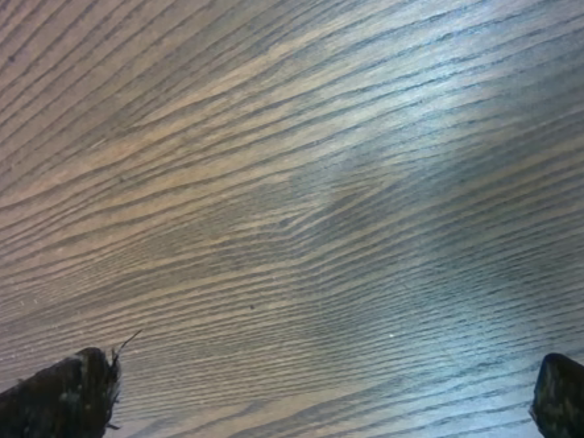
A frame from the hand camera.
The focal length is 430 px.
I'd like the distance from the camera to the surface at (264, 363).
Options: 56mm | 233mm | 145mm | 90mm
233mm
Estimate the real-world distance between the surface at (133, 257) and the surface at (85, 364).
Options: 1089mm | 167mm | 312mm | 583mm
167mm
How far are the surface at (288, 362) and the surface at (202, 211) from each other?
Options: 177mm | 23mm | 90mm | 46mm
90mm
